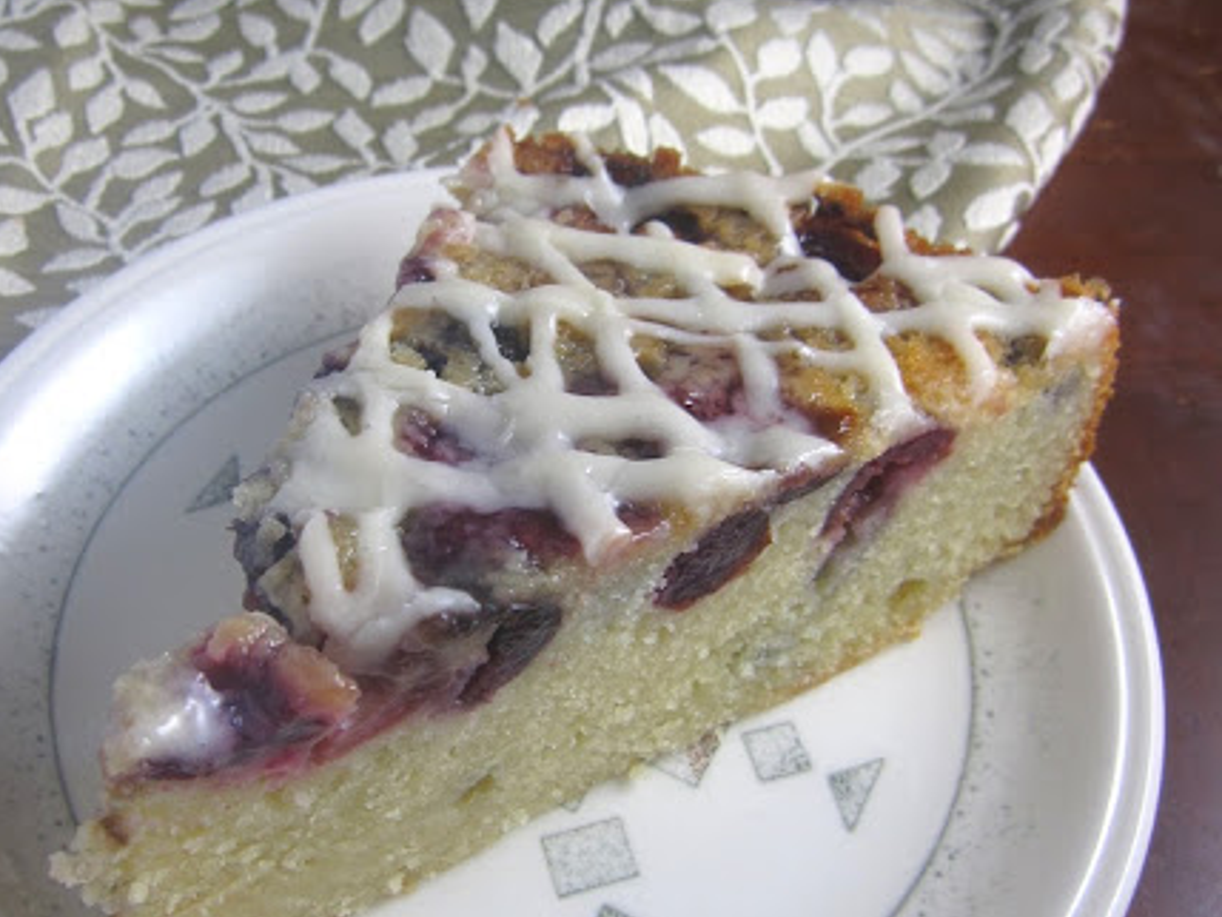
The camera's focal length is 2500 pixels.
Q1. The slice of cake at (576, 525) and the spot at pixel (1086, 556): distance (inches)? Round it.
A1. 3 inches.

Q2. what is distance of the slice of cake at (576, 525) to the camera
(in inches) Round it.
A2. 10 inches.

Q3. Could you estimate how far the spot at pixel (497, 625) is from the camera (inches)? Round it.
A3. 10 inches.

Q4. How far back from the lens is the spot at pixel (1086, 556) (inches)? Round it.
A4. 12 inches.

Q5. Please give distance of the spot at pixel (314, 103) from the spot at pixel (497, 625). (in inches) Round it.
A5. 5 inches.

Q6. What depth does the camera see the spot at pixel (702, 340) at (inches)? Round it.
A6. 11 inches.

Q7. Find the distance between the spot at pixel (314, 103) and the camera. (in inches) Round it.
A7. 15 inches.

